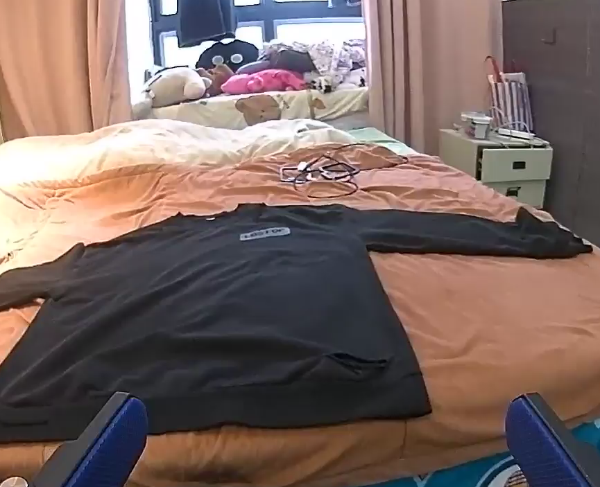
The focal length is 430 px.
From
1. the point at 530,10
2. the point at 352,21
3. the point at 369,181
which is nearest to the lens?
the point at 369,181

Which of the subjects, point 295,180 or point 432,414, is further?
point 295,180

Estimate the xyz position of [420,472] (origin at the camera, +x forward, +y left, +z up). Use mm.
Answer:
(436, -138, -265)

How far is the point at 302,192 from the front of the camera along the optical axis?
1172 millimetres

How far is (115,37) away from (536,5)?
6.396ft

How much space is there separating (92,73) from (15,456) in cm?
174.4

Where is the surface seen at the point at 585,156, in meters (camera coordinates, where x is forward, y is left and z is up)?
(1.541, -1.219, 0.393)

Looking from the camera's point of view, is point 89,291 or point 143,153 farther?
point 143,153

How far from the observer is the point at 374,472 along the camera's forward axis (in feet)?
1.393

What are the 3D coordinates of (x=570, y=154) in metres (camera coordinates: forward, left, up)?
(1.629, -1.200, 0.415)

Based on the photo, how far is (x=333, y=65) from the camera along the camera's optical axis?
2036 millimetres

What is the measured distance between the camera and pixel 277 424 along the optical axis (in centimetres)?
41.8

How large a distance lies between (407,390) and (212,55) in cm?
237.2

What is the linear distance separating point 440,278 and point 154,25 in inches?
101.20

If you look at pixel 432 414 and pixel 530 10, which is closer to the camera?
pixel 432 414

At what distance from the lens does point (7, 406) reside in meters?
0.410

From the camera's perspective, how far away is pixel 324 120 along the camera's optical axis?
2037mm

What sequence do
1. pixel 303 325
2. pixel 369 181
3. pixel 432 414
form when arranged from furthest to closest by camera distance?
1. pixel 369 181
2. pixel 303 325
3. pixel 432 414

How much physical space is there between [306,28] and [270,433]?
8.853 feet

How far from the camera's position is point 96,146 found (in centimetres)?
146.2

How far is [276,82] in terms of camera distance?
6.725 feet

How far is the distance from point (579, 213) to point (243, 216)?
1.495m

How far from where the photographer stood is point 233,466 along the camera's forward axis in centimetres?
40.3
